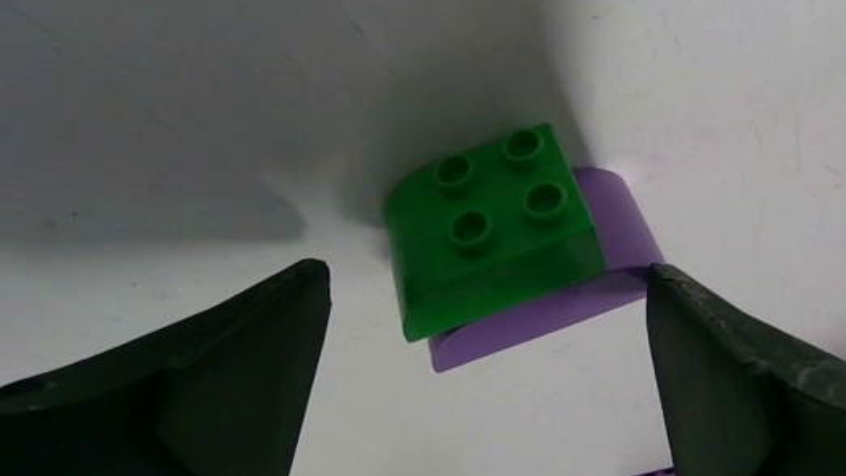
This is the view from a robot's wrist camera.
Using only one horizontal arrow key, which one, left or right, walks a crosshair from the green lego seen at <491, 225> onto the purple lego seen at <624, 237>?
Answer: right
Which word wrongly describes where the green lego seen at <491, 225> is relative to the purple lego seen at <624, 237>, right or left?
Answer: right
